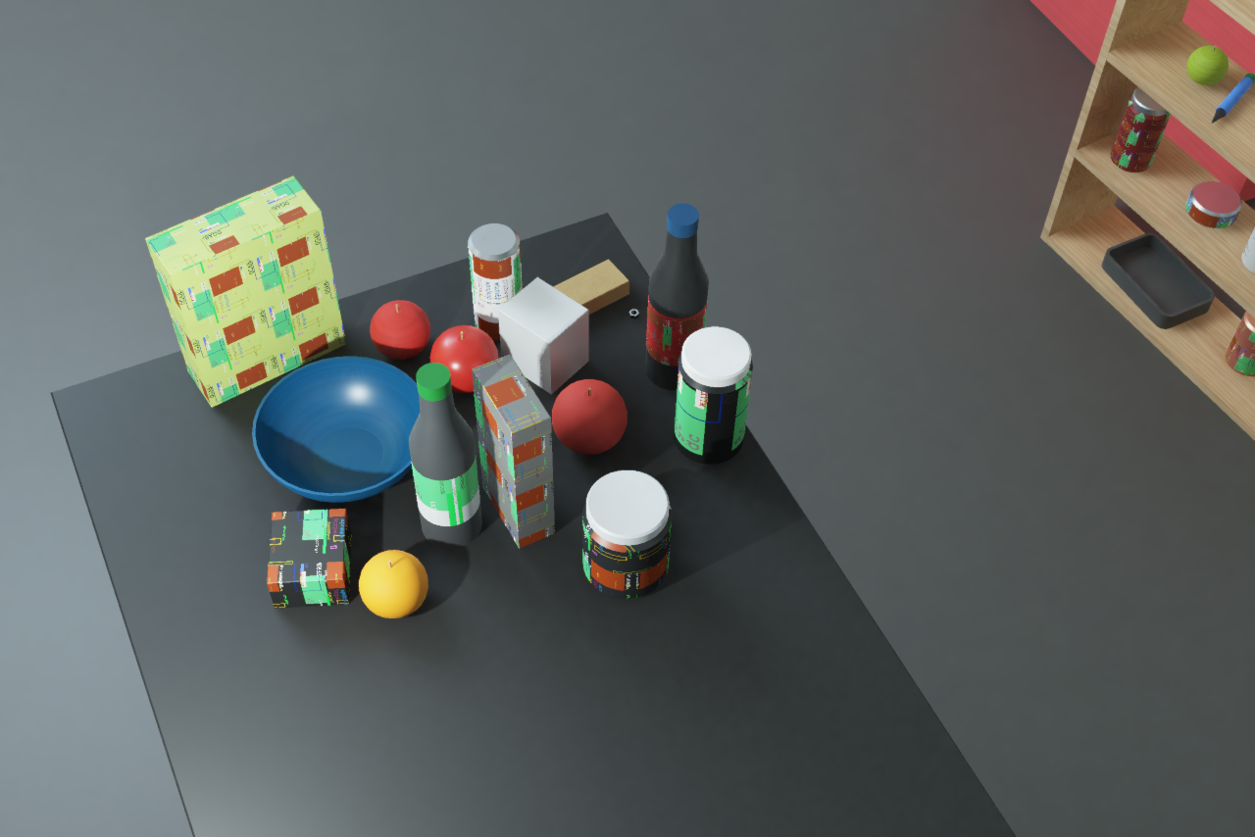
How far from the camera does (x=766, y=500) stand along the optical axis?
61.95 inches

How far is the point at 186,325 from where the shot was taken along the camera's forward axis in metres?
1.530

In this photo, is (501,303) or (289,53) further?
(289,53)

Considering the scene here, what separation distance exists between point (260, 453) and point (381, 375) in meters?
0.154

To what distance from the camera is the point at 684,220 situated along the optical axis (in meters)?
1.490

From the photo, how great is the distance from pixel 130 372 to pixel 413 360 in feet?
0.978

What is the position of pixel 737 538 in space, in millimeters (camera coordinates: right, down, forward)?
(109, 119, 1545)

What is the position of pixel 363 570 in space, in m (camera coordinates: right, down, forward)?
(-0.247, 0.142, 1.460)

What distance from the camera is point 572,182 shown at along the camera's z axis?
299.2 centimetres

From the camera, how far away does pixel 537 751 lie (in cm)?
140.1

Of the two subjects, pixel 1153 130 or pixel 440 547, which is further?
pixel 1153 130

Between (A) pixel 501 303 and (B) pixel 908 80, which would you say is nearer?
(A) pixel 501 303

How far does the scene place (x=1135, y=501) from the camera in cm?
255.8

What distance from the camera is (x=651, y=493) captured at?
144.6 cm

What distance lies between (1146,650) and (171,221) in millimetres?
1869

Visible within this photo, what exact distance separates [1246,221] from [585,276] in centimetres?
142.9

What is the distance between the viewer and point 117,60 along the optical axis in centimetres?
318.7
